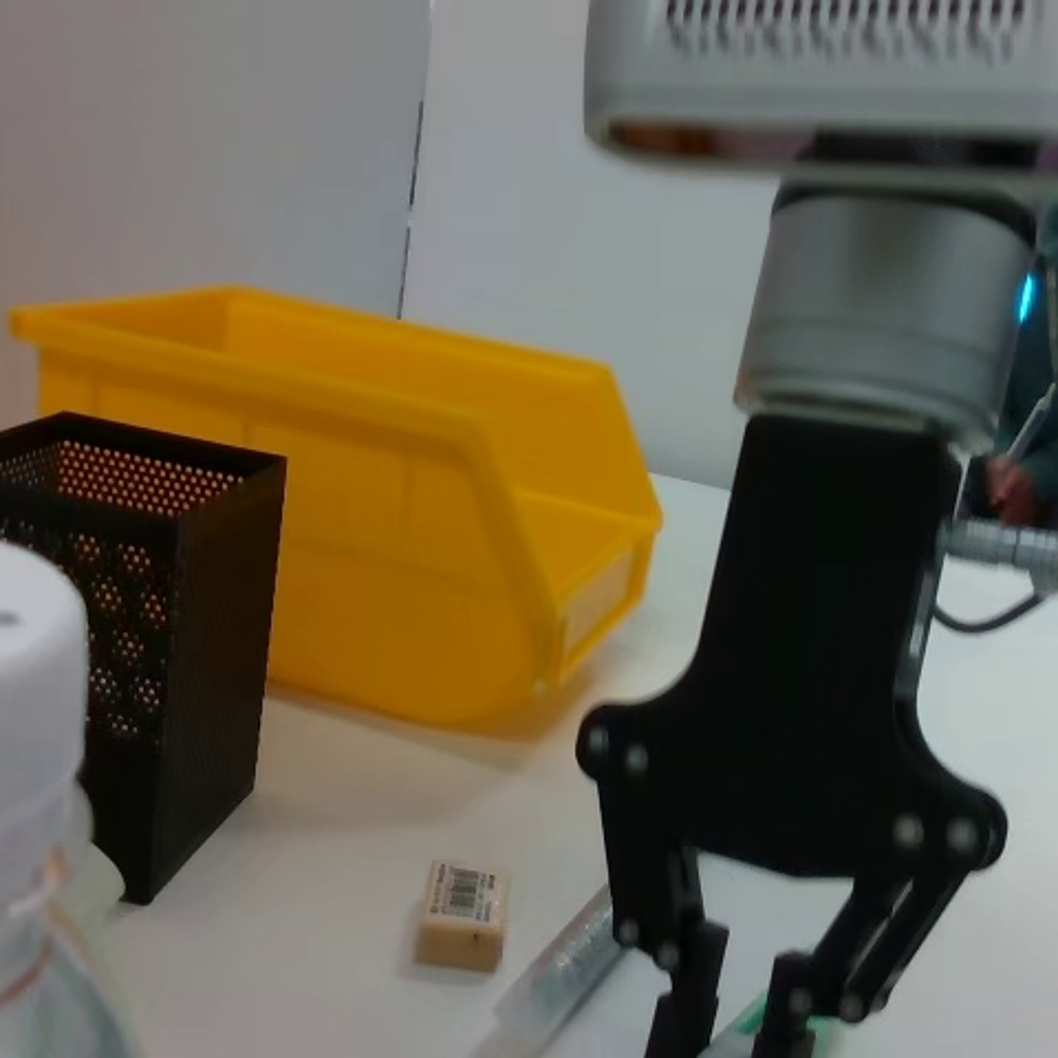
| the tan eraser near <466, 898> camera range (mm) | 364 |
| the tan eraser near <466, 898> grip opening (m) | 0.022 |
